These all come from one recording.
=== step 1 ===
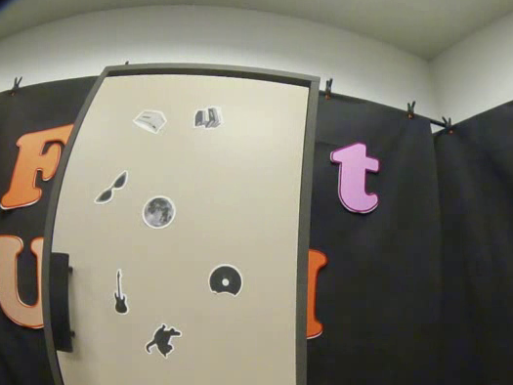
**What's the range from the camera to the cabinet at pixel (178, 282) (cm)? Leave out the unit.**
41.8

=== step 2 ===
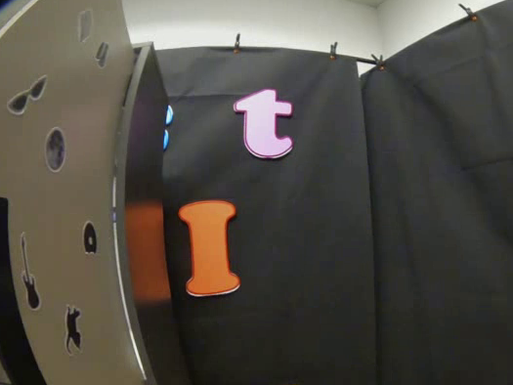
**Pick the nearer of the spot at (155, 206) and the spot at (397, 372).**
spot at (155, 206)

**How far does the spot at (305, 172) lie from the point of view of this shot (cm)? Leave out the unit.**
111.5

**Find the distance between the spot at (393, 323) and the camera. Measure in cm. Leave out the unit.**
95.1

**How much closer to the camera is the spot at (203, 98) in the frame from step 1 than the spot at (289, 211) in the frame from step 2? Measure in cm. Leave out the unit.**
55.5

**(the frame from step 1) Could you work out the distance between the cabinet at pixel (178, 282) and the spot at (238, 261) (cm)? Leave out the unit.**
9.3

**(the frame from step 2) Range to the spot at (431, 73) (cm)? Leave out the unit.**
90.0

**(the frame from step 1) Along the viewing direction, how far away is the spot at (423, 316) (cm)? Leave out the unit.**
97.0

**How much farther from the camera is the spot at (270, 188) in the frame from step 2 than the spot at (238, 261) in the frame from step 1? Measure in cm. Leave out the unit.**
64.0

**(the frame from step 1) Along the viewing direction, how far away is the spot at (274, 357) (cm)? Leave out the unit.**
39.8

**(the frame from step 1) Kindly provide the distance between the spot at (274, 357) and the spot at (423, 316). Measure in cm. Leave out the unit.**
87.3

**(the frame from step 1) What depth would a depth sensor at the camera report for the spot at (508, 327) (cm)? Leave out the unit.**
67.1

